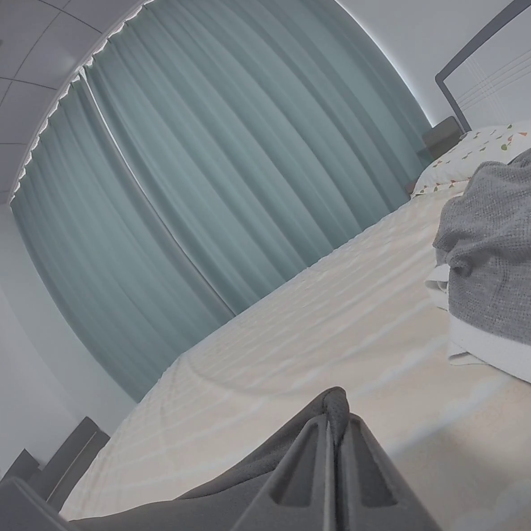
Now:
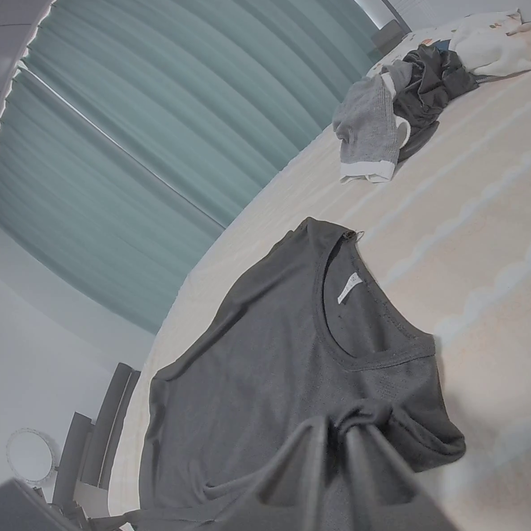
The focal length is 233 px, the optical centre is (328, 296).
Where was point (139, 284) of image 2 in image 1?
[129, 343]
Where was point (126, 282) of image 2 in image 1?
[117, 337]
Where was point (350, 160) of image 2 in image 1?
[489, 325]
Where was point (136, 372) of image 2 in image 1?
[104, 435]
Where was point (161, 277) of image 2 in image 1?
[154, 345]
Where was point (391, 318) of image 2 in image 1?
out of view
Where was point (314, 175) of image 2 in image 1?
[369, 304]
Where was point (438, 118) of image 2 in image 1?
out of view
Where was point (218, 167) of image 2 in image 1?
[241, 246]
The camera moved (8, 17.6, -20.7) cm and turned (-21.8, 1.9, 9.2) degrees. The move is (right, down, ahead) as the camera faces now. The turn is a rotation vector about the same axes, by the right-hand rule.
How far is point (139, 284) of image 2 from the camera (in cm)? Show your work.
Same point in image 1: (129, 343)
Lens distortion: too large to triangulate
Depth ≈ 179.5 cm
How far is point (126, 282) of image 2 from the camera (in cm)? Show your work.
Same point in image 1: (117, 337)
Lens distortion: too large to triangulate
Depth ≈ 174.4 cm
